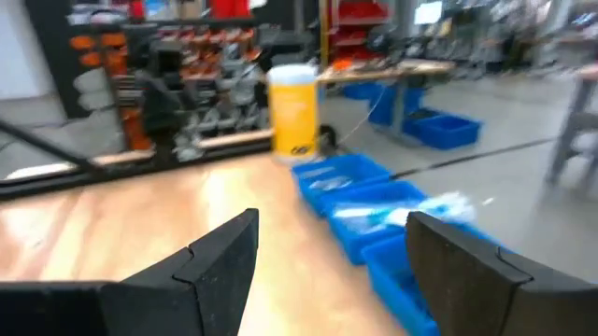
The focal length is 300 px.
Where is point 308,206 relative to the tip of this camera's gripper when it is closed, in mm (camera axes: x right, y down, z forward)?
(5, 49, 444)

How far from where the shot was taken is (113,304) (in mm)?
37

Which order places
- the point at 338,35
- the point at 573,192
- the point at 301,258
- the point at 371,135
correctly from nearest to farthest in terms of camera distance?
the point at 301,258, the point at 573,192, the point at 371,135, the point at 338,35

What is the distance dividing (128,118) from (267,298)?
2.393 m

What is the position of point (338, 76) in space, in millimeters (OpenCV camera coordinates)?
(299, -731, 2361)

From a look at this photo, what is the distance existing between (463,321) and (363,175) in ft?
1.746

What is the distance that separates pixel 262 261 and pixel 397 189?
24.3cm

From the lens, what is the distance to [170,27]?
1.943m

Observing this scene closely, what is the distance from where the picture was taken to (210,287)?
6.5 centimetres

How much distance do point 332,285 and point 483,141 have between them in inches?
125.38

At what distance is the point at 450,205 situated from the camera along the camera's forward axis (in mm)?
367

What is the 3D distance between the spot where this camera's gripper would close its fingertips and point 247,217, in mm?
30

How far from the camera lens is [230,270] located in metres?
0.076

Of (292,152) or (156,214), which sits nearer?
(156,214)

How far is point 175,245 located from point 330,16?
13.624 feet

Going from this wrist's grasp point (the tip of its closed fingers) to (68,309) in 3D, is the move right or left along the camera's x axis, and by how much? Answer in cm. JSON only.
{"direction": "left", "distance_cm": 3.8}

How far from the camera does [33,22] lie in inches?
120.95

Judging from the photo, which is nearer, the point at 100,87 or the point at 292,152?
the point at 292,152

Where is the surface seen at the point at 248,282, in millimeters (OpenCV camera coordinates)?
(-16, 35, 92)

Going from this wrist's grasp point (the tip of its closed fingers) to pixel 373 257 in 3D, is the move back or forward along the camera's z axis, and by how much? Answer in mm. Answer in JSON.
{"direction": "forward", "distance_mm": 247}

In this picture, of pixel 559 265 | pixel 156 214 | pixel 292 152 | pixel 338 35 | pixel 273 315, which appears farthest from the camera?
pixel 338 35

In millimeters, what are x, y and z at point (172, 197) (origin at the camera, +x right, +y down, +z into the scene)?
(-255, 55, 602)

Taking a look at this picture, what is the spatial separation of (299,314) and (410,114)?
3216 millimetres

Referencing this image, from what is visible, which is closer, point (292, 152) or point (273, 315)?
point (273, 315)

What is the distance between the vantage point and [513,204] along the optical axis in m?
2.024

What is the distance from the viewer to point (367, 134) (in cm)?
333.0

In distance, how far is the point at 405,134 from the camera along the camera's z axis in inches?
122.09
